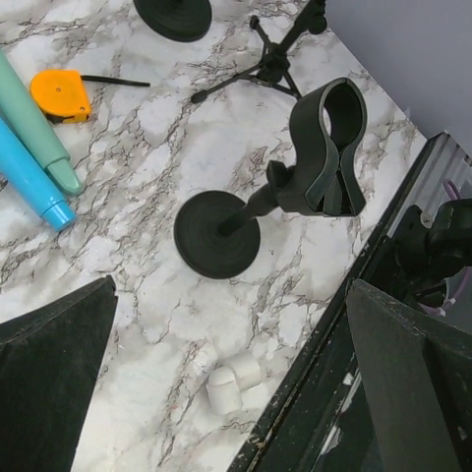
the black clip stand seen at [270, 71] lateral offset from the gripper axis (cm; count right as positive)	3.9
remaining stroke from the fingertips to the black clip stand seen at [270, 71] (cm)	42.4
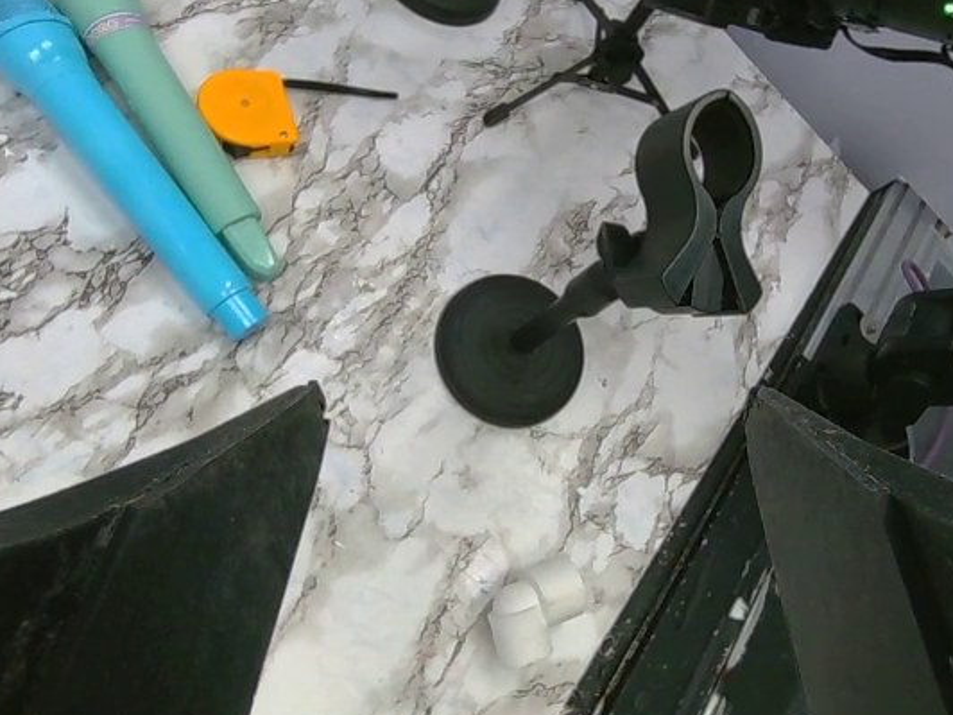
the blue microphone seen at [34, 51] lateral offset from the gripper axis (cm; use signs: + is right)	-28.3
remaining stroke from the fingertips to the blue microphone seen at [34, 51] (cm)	27.4
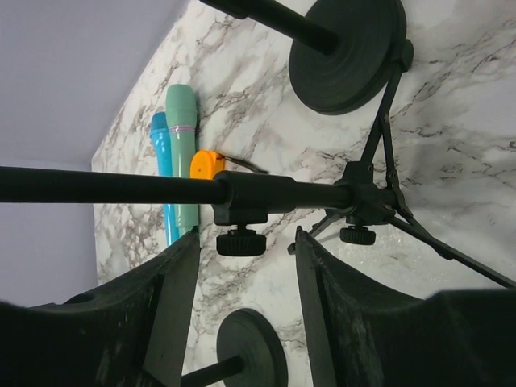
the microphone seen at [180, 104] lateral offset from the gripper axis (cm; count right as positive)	-10.3
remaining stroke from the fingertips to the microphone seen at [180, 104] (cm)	29.9
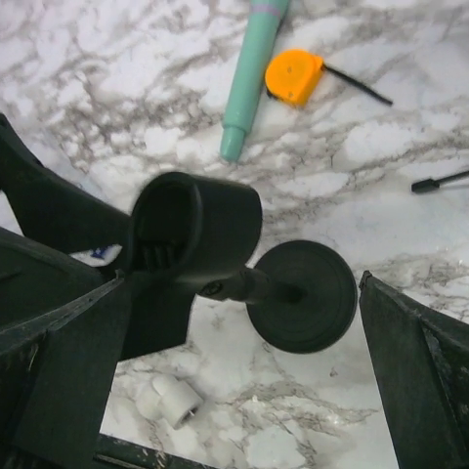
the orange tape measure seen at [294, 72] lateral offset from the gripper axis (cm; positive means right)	4.6
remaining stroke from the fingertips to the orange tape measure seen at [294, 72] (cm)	31.5
